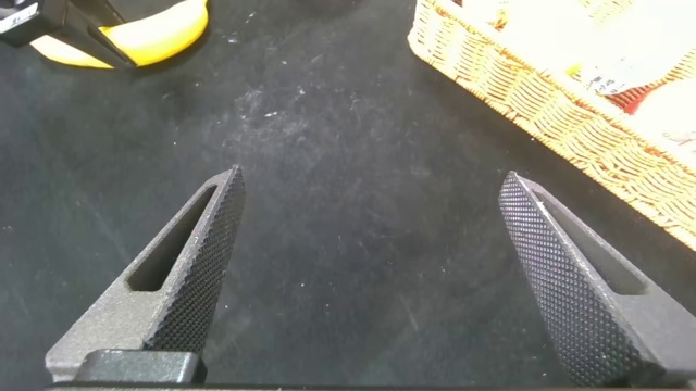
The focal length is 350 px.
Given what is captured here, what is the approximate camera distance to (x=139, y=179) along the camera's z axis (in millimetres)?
312

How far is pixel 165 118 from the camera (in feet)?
1.089

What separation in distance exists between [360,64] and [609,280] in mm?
294

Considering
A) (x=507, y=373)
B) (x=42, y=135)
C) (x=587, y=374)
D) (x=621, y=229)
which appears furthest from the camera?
(x=42, y=135)

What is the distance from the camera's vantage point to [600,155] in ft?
0.853

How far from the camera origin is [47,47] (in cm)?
34.5

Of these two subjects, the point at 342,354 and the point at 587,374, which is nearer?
the point at 587,374

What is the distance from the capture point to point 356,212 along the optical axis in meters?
0.286

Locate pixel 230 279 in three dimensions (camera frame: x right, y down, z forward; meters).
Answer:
(-0.090, 0.063, 0.275)

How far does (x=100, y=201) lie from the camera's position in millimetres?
308

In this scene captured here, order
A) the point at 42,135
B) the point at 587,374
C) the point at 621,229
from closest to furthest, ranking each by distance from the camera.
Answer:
the point at 587,374, the point at 621,229, the point at 42,135

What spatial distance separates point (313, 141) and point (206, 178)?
9.9cm

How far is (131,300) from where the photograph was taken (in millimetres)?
76

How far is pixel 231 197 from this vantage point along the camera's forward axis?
0.378 feet

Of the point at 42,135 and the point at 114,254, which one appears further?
the point at 42,135

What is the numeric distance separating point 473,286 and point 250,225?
18.0 cm

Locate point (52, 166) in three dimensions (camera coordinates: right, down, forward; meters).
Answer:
(-0.271, -0.030, 0.323)

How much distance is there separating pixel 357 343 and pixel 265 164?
164 mm

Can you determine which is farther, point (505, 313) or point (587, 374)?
point (505, 313)

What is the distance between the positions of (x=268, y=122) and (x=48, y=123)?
0.220 metres

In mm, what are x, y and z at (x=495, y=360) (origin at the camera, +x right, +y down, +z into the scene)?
(103, 111, 241)

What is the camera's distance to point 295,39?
0.352 m

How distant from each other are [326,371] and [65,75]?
38.7cm
